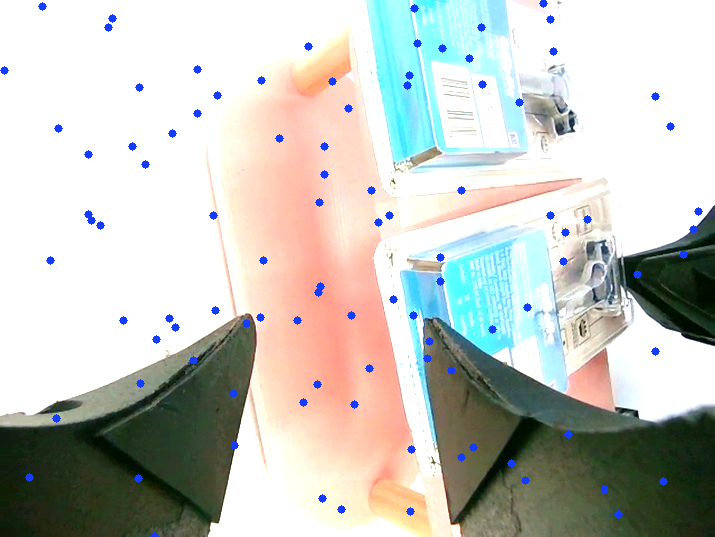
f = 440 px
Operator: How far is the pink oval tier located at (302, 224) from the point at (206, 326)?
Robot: 10.6 centimeters
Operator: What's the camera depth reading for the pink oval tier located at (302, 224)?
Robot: 34.9 centimeters
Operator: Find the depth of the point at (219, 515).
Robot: 11.0 centimeters
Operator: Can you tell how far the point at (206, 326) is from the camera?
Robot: 32.4 centimeters
